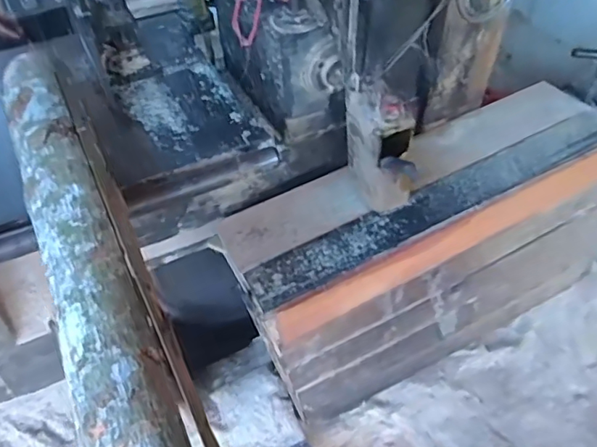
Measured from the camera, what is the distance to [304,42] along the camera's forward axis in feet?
3.759

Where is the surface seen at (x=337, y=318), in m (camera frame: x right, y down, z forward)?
(0.097, 0.233, 1.298)

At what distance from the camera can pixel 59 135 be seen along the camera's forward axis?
92.6cm

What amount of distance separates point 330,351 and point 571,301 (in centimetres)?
100.2

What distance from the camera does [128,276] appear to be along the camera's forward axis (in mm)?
751

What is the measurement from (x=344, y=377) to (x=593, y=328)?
960 mm

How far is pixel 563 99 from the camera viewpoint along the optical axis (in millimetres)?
1487

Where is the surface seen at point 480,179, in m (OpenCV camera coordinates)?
(0.464, -0.113, 1.328)

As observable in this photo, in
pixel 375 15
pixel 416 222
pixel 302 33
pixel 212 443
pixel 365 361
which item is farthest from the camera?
pixel 365 361

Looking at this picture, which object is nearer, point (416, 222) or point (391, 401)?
point (416, 222)

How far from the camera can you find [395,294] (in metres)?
1.342

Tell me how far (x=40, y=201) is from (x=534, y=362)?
1.606 metres

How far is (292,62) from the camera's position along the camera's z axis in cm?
116.7

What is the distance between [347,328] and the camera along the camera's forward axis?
1336 mm

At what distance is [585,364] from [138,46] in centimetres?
170.1

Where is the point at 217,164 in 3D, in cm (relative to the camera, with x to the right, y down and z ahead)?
(-16.8, -12.3, 109.9)

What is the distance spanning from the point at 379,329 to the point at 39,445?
0.904 metres

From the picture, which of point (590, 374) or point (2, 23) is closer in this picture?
point (2, 23)

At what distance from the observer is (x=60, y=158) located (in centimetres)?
89.2

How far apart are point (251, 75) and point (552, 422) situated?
135.5 cm

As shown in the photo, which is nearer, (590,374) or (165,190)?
(165,190)

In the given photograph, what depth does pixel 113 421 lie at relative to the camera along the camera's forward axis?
597 mm

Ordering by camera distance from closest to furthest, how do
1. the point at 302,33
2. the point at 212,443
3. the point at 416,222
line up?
the point at 212,443 → the point at 302,33 → the point at 416,222
